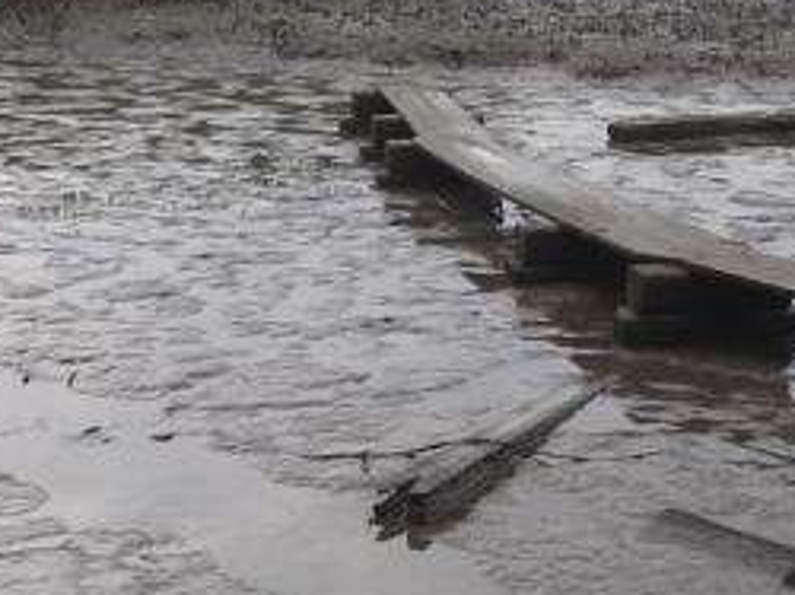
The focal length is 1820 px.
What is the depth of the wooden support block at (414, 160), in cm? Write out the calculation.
Opposite edges: (380, 167), (457, 177)
Real size ≈ 34.2 cm
Apparent size = √((457 − 380)² + (177 − 167)²) = 78 px
Distance = focal length × real size ÷ apparent size = 1820 × 34.2 ÷ 78 = 798.0 cm
